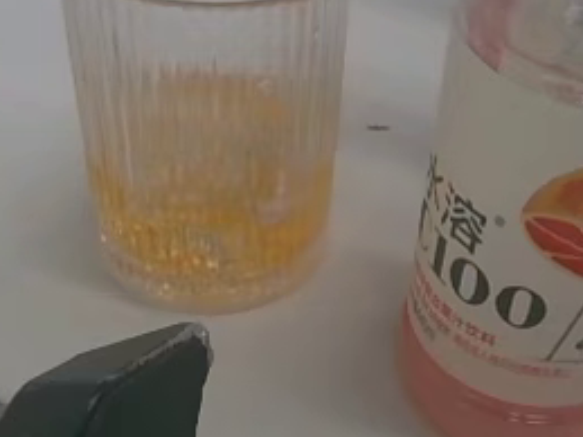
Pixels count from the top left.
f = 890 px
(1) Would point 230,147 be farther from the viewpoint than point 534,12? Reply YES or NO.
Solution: YES
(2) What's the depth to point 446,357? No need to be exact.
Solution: The depth at point 446,357 is 21 centimetres.
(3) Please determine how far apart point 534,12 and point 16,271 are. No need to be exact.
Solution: The distance separating point 534,12 and point 16,271 is roughly 17 centimetres.
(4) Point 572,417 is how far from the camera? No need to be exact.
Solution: Point 572,417 is at a depth of 20 centimetres.
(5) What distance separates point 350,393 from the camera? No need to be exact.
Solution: Looking through the camera, point 350,393 is about 23 centimetres away.
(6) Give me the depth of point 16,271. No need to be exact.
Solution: Point 16,271 has a depth from the camera of 26 centimetres.
